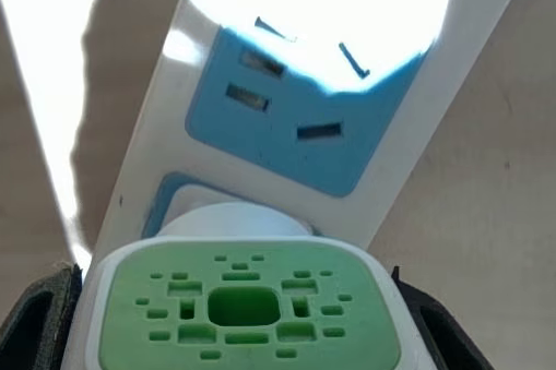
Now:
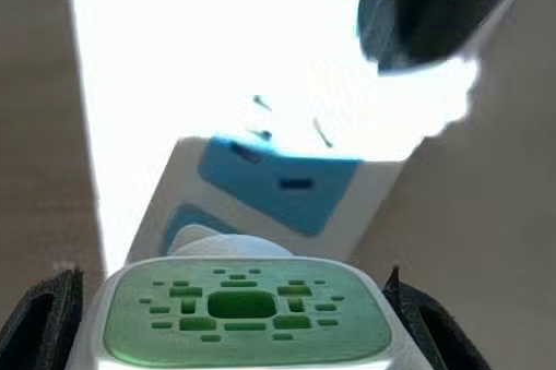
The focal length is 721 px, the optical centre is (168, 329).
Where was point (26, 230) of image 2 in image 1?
[0, 264]
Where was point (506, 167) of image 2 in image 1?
[523, 170]
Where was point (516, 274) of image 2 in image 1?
[540, 282]
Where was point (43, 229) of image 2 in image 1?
[17, 262]
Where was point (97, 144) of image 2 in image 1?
[61, 171]
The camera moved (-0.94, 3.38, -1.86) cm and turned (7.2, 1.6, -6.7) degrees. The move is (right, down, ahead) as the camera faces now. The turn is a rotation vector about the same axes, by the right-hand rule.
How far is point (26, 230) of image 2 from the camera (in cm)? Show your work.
Same point in image 1: (0, 264)
Lens distortion: small
Corrected for the turn = (0, 264) rotated by (-7.2, -1.6, 6.7) degrees = (-17, 334)
Parallax in y = 334 - 230 = 104 px
Pixels from centre = 334 - 329 = 5 px
Depth = (focal length * move down - pixels from centre * move ahead) / parallax = (721 * 3.38 - 5 * (-1.86)) / 104 = (2436.98 - (-9.3)) / 104 = 2446.28 / 104 = 23.5 cm
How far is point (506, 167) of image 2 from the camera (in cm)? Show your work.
Same point in image 1: (523, 170)
Lens distortion: small
Corrected for the turn = (523, 170) rotated by (-7.2, -1.6, 6.7) degrees = (503, 304)
Parallax in y = 304 - 167 = 137 px
Pixels from centre = 304 - 329 = -25 px
Depth = (focal length * move down - pixels from centre * move ahead) / parallax = (721 * 3.38 - (-25) * (-1.86)) / 137 = (2436.98 - 46.5) / 137 = 2390.48 / 137 = 17.4 cm
